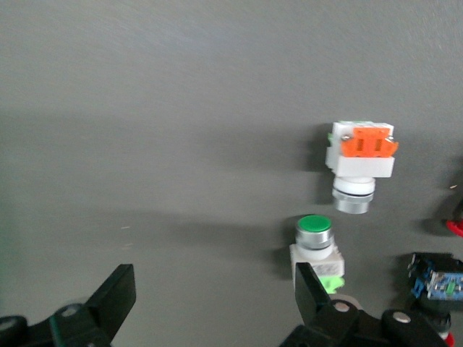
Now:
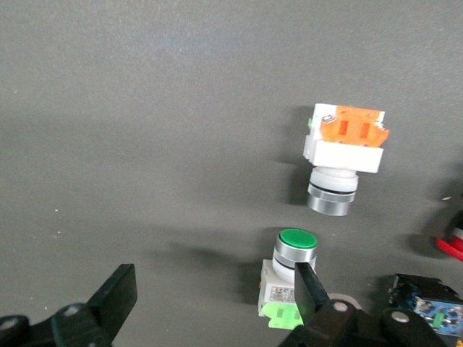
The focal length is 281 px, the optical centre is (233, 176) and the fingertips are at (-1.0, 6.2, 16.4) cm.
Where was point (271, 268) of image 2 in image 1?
[297, 252]
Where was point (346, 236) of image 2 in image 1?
[368, 226]
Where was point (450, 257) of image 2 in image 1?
[459, 235]
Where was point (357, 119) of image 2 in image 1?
[371, 137]
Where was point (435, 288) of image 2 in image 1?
[447, 263]
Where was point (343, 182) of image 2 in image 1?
[363, 187]
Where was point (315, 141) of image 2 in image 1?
[337, 156]
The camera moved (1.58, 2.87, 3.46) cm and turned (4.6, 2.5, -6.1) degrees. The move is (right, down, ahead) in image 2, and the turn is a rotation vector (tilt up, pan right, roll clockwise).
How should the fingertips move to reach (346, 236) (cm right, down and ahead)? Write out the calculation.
In image 1: (368, 226)
Lens distortion: small
Without the rotation = (368, 226) rotated by (-4.6, -2.5, 6.1) degrees = (348, 262)
Shift in y = 262 − 236 = 26 px
Pixels from centre = 262 − 176 = 86 px
Depth = (focal length × move down − pixels from centre × move ahead) / shift = (281 × 2.87 − 86 × 3.46) / 26 = (806.47 − 297.56) / 26 = 508.91 / 26 = 19.6 cm
Right of the camera = (x − centre x) × depth / focal length = (346 − 233) × 19.6 / 281 = 7.9 cm
Down from the camera = (y − centre y) × depth / focal length = (236 − 176) × 19.6 / 281 = 4.2 cm
From the fingertips = (right, down, depth) − fingertips = (7.9, 4.2, 19.6) − (-1.0, 6.2, 16.4) = (8.9, -2.0, 3.2) cm
If I closed now, would that point be between the fingertips? no
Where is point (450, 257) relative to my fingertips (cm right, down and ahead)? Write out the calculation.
In image 1: (459, 235)
Lens distortion: small
Without the rotation = (459, 235) rotated by (-4.6, -2.5, 6.1) degrees = (436, 280)
Shift in y = 280 − 257 = 23 px
Pixels from centre = 280 − 176 = 104 px
Depth = (focal length × move down − pixels from centre × move ahead) / shift = (281 × 2.87 − 104 × 3.46) / 23 = (806.47 − 359.84) / 23 = 446.63 / 23 = 19.4 cm
Right of the camera ≈ 15.1 cm
Down from the camera ≈ 5.7 cm
From the fingertips = (right, down, depth) − fingertips = (15.1, 5.7, 19.4) − (-1.0, 6.2, 16.4) = (16.1, -0.5, 3.0) cm
If I closed now, would that point be between the fingertips? no
